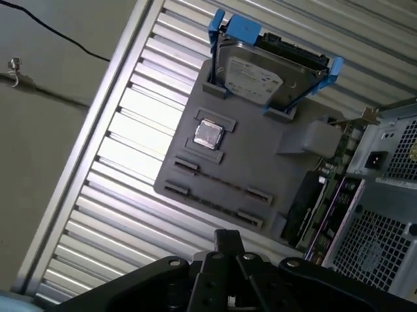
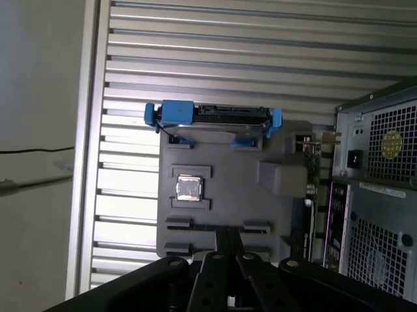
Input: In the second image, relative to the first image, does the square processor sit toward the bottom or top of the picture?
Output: bottom
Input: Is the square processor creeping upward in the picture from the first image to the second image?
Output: no
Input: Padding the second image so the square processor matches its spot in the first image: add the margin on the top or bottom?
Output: bottom
